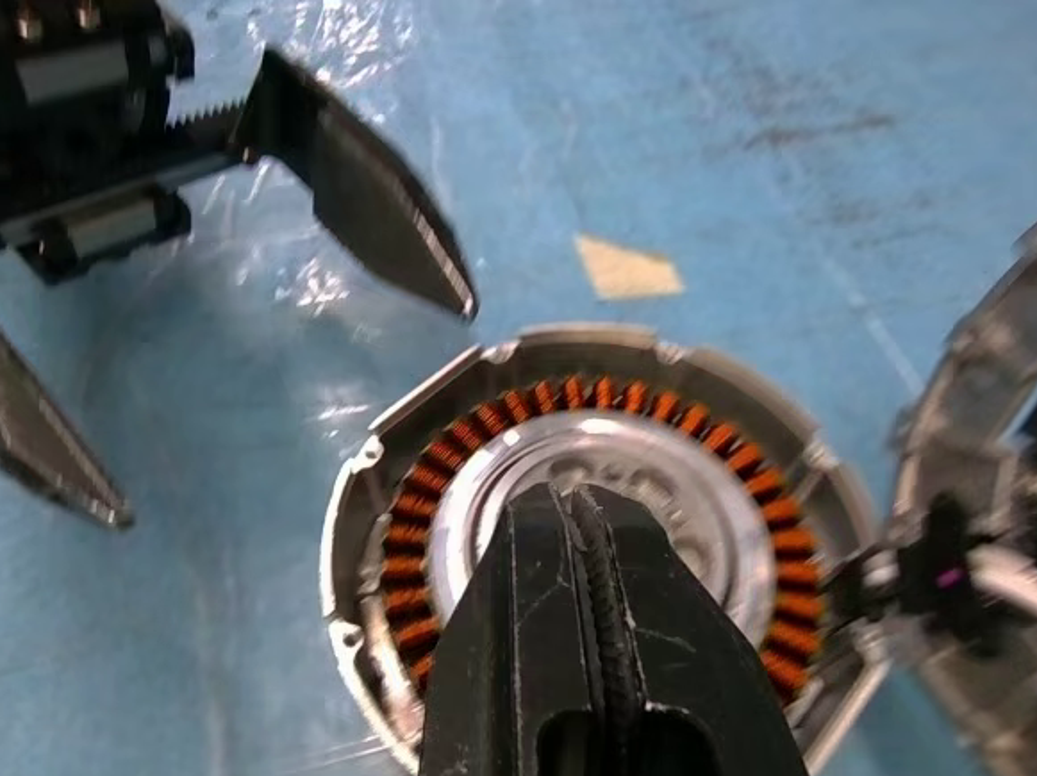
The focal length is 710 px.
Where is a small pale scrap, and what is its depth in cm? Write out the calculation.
Location: (625, 275)
Endpoints: (584, 264), (682, 291)
Apparent size = √((682 - 584)² + (291 - 264)²) = 102 px
Real size ≈ 2.9 cm
Depth = focal length × real size / apparent size = 710 × 2.9 / 102 = 20.2 cm
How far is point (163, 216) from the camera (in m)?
0.152
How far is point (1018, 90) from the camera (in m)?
0.250
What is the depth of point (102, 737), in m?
0.136
